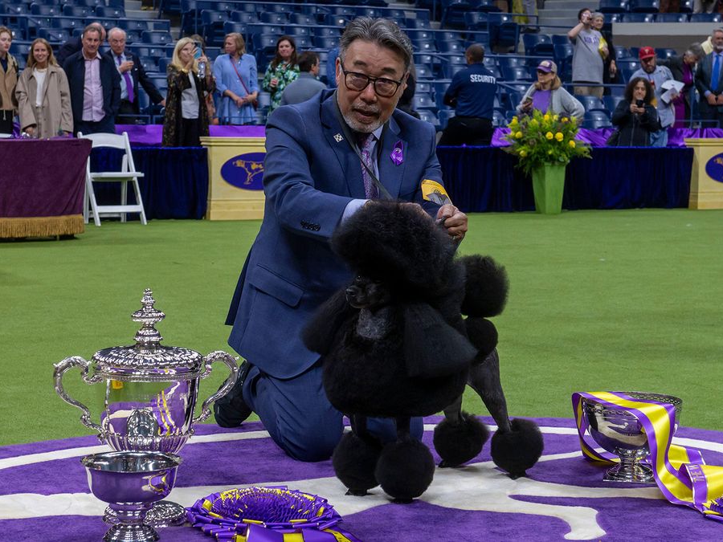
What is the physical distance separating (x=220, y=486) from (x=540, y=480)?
82 centimetres

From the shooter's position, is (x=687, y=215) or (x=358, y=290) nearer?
(x=358, y=290)

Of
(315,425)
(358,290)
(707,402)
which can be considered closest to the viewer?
(358,290)

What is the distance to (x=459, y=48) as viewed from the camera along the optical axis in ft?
61.9

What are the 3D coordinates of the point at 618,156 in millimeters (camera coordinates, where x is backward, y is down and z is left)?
(-13500, -1292, -2888)

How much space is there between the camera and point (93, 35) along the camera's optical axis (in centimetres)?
1106

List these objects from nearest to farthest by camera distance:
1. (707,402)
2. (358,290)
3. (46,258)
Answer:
(358,290)
(707,402)
(46,258)

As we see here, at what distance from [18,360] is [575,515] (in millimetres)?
2722

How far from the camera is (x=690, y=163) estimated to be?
1386cm

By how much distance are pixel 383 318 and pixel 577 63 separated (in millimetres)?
13765

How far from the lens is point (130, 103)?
12.6 metres

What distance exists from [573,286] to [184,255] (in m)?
2.90

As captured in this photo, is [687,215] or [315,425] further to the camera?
[687,215]

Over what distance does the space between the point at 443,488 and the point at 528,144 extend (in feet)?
32.1

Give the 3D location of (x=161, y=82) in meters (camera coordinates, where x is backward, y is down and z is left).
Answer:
(-14.65, -2.30, 2.43)

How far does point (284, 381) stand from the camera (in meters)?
3.38

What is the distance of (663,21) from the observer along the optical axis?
2119 centimetres

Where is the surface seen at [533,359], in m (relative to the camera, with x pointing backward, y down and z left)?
(-4.85, 0.36, -0.70)

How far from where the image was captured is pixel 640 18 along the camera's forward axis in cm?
2147

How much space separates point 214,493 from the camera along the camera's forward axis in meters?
2.86

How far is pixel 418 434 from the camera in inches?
130

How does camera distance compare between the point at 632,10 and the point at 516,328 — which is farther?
the point at 632,10

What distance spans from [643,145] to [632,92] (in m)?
0.69
